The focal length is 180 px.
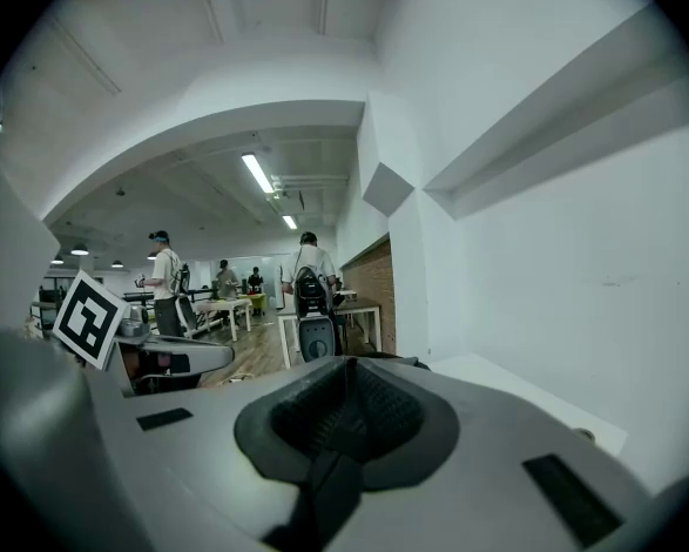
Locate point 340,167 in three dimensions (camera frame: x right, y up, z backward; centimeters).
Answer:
(-7.3, 213.5, -316.1)

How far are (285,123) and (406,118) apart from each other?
814 millimetres

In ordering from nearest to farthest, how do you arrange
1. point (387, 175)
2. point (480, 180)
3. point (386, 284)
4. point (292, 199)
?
point (480, 180) < point (387, 175) < point (386, 284) < point (292, 199)

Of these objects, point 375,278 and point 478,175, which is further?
point 375,278

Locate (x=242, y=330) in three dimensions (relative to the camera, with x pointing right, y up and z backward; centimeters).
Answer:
(-279.3, -150.3, -439.2)

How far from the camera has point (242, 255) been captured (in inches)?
206.87

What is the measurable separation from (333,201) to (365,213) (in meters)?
3.175

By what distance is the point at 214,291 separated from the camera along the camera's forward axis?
14.789ft

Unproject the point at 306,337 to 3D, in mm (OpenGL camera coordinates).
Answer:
(-370, -608, -1684)

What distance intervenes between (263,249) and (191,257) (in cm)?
252.7

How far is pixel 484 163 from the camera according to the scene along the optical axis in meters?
0.491

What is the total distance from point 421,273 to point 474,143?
1.808 feet

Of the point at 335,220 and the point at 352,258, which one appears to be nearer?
the point at 352,258

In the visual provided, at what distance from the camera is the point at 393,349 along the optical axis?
1924mm

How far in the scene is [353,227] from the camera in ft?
9.537

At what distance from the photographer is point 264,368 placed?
258.2 cm

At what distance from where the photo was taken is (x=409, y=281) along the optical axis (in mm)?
925

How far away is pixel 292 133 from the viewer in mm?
2187

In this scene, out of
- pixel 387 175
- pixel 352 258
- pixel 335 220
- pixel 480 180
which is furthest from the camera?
pixel 335 220

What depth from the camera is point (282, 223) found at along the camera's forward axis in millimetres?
5581

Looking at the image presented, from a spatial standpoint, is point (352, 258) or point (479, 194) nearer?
point (479, 194)

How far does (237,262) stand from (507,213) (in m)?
6.483

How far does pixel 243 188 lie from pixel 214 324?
13.453ft
